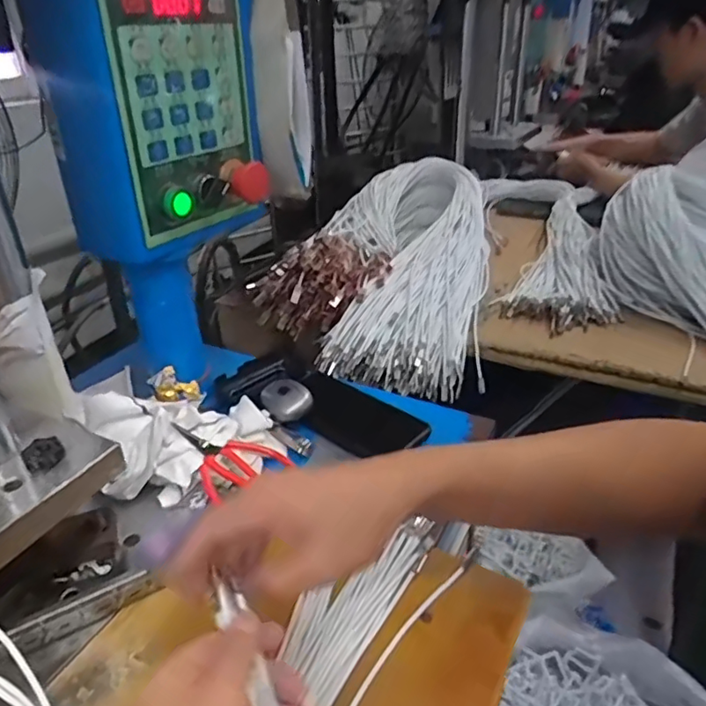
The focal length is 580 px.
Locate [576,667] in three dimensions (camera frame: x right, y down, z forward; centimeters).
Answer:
(28.4, 40.1, 73.3)

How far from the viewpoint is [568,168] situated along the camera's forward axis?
129.5 cm

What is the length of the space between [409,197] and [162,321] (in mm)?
624

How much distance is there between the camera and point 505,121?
1.397m

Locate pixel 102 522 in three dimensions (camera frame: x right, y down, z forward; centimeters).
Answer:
(-19.6, 13.3, 45.1)

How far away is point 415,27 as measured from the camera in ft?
4.118

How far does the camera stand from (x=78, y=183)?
1.601 feet

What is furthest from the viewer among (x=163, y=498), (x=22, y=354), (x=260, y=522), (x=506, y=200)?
(x=506, y=200)

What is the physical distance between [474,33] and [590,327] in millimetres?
735

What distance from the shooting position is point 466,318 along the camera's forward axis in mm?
833

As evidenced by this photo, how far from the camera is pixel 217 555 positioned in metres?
0.340

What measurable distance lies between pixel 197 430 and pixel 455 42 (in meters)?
1.023

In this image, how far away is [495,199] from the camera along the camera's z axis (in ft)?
4.008

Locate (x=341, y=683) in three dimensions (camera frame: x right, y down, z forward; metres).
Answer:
(-0.007, 0.205, 0.358)

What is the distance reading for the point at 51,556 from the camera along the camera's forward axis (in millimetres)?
437

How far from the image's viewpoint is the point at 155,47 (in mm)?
450

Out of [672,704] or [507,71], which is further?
[507,71]

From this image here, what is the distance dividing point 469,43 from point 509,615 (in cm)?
113.8

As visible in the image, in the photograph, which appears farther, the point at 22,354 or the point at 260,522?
the point at 22,354

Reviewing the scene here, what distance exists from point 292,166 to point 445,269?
327mm

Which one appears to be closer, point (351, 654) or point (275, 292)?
point (351, 654)

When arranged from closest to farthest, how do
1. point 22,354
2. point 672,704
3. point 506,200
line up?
1. point 22,354
2. point 672,704
3. point 506,200

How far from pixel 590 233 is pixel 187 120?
0.765m
